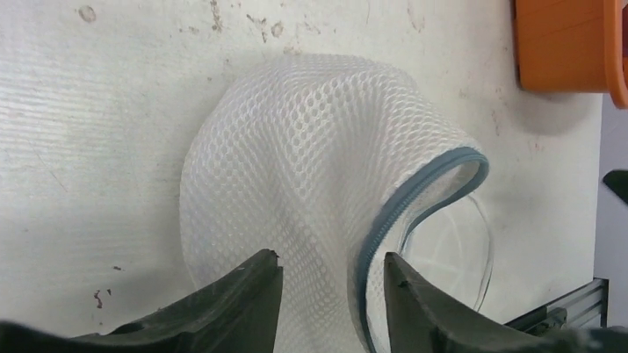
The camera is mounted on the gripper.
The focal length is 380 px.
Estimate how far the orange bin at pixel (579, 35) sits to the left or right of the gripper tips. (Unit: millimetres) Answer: Looks like 228 millimeters to the right.
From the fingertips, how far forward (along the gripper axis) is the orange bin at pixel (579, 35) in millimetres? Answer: 283 millimeters more.
